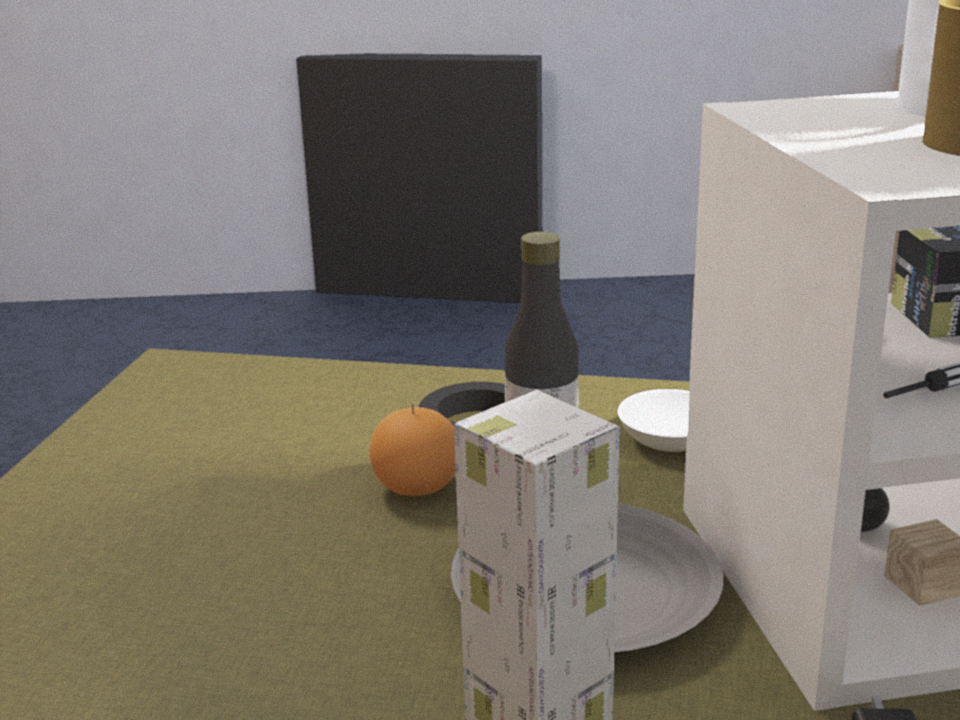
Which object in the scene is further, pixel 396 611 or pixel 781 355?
pixel 396 611

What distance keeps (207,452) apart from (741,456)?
511 mm

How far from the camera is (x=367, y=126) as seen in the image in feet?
12.93

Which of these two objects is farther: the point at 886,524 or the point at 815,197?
the point at 886,524

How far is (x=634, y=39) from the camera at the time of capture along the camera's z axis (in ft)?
13.02

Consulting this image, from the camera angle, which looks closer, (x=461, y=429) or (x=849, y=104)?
(x=461, y=429)

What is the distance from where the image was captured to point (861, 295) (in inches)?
26.37

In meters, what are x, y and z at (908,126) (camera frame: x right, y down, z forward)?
(0.281, -0.153, 0.802)

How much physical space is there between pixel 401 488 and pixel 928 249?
454mm

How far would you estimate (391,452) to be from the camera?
101.0cm

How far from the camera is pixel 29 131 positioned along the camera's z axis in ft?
13.08

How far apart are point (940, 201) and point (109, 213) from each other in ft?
12.42

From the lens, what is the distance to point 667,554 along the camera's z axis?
93.5 cm

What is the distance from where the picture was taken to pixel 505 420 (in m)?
0.70

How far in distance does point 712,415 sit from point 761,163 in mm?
217

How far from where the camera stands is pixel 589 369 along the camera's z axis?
3.58 meters

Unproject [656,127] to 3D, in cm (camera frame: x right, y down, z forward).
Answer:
(59.1, -77.9, 408.8)

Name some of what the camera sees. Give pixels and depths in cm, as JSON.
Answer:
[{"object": "box", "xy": [537, 560], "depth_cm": 67.7}]
